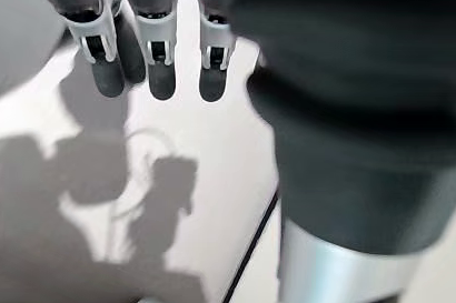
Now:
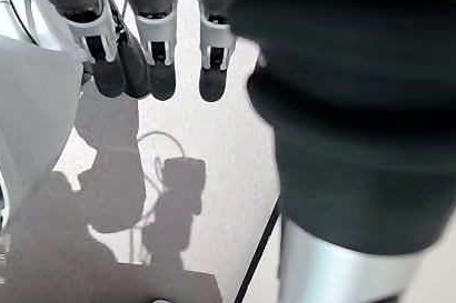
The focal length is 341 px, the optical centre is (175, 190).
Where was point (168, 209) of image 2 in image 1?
[156, 206]
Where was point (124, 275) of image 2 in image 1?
[107, 273]
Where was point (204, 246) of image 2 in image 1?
[191, 246]
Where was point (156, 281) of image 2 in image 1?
[140, 279]
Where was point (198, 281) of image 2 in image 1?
[184, 281]
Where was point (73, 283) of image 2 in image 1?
[55, 279]
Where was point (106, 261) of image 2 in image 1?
[88, 257]
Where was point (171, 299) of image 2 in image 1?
[156, 299]
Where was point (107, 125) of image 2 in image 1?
[97, 117]
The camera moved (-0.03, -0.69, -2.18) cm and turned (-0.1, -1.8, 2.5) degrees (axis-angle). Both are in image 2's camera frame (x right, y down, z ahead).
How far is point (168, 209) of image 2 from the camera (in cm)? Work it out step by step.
In image 1: (156, 206)
Lens distortion: small
Without the rotation = (156, 206) rotated by (0.1, 1.8, -2.5) degrees = (167, 206)
Parallax in y = 206 - 209 = -3 px, too small to triangulate
Depth by eye ~ 81.0 cm
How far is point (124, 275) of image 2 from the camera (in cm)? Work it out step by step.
In image 1: (107, 273)
Lens distortion: small
Without the rotation = (107, 273) rotated by (0.1, 1.8, -2.5) degrees = (122, 275)
Parallax in x = 122 - 124 = -2 px, too small to triangulate
Depth by eye ~ 85.2 cm
